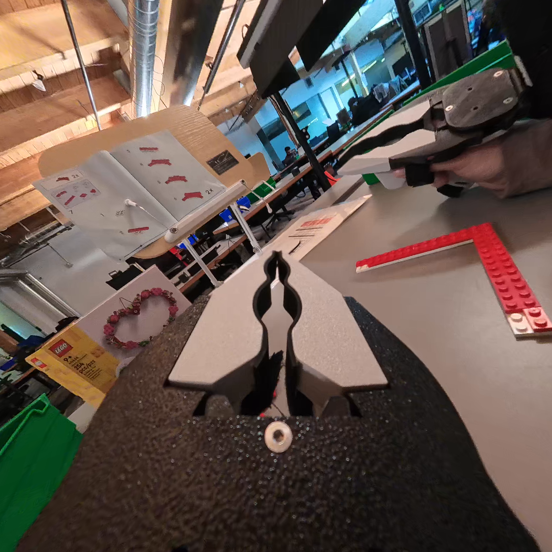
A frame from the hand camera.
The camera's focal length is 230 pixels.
distance from camera to the grey worktop at (x=418, y=328)? [cm] A rough figure will do. 18 cm
Less than 60 cm between the lens and the spot at pixel (x=448, y=64)? no
Estimate the real-world distance between the grey worktop at (x=418, y=328) and the spot at pixel (x=447, y=427). [cm] A rough figure will do. 14 cm
Tell me how far into the scene the spot at pixel (x=255, y=39) sits, measured from the camera. [cm] A rough figure will do. 53 cm
Okay, the spot at pixel (x=366, y=286) versus the spot at pixel (x=447, y=427): which one's closer to the camera? the spot at pixel (x=447, y=427)
